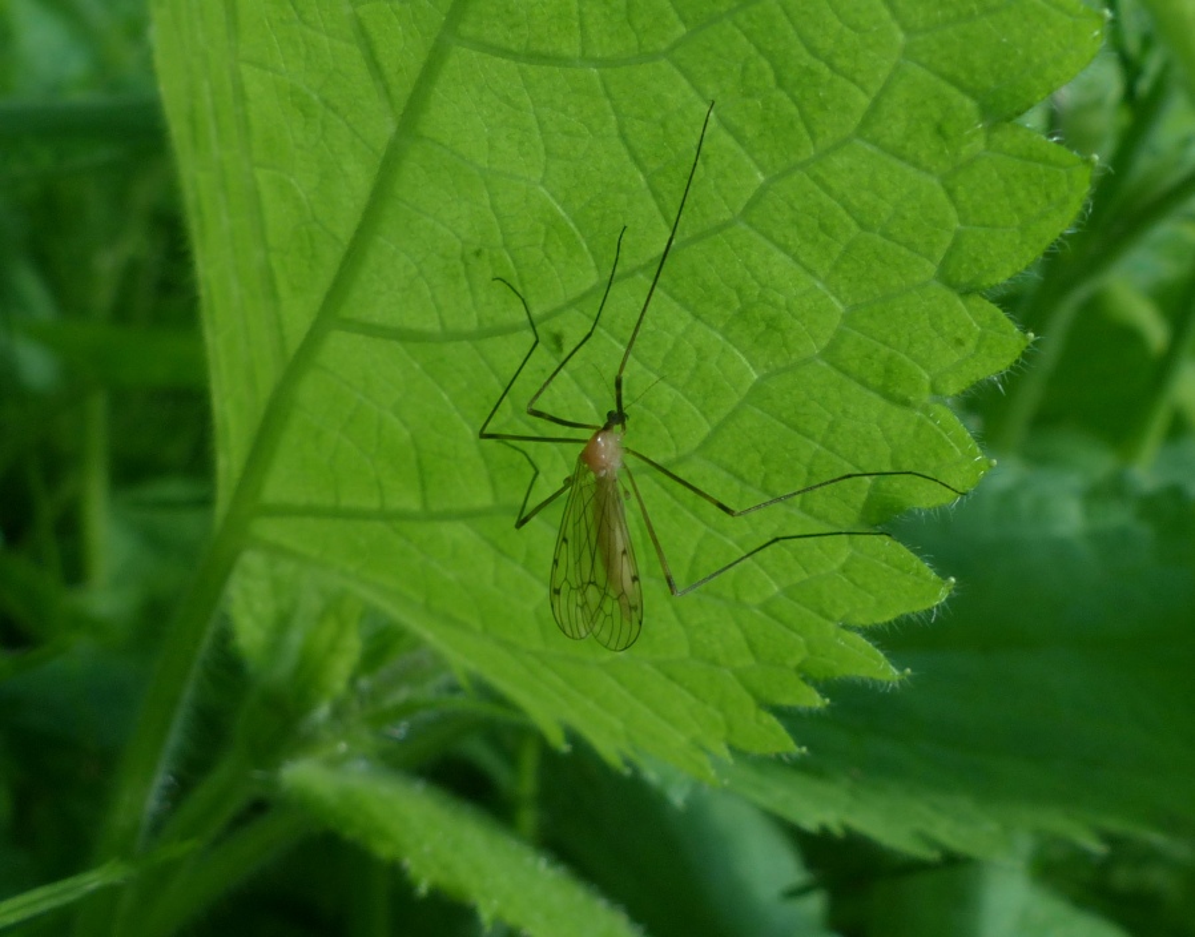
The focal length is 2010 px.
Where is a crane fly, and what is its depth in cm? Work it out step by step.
Pixel: (602, 494)
Edges: (618, 650), (709, 107)
Span in pixels = √((709 − 618)² + (650 − 107)²) = 551 px
Real span ≈ 2.3 cm
Depth = focal length × real span / span in pixels = 2010 × 2.3 / 551 = 8.4 cm
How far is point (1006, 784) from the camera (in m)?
0.09
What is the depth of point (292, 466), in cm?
8.1
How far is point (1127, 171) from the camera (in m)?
0.10
